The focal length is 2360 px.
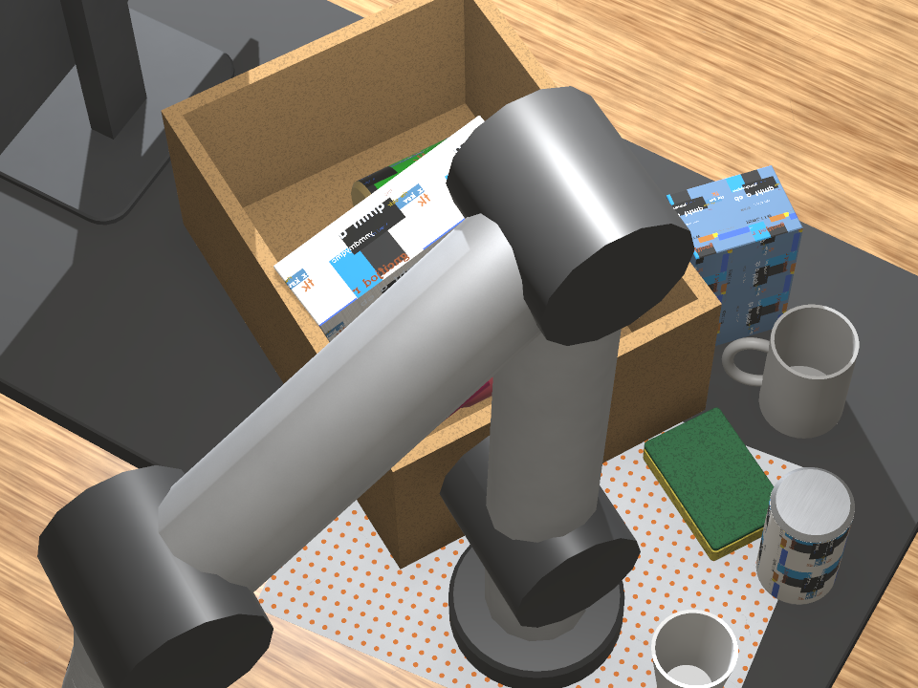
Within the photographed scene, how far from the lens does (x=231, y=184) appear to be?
2095 millimetres

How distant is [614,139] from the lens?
4.692 feet

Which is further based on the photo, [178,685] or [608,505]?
[608,505]

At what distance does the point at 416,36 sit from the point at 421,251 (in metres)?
0.275

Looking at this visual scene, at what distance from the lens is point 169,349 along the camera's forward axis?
205.9cm

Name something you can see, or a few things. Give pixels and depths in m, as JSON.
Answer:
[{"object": "can", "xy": [804, 535], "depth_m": 1.822}, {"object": "box", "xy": [743, 247], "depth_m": 1.928}]

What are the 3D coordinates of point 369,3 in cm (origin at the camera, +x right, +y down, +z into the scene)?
(-13.2, -50.3, 347.7)

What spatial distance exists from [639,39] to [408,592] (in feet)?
5.461

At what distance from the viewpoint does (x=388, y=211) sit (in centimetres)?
189.4

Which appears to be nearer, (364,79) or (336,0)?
(364,79)

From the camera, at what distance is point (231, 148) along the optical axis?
205.3 cm

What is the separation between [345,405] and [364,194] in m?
0.654

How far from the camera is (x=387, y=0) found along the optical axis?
137.00 inches

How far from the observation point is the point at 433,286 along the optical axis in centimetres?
142.0

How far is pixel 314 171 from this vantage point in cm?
214.7

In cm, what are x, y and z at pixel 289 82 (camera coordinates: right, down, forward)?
(-14.6, -22.5, 202.2)

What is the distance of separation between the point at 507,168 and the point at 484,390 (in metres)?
0.594

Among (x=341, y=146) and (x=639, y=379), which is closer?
(x=639, y=379)
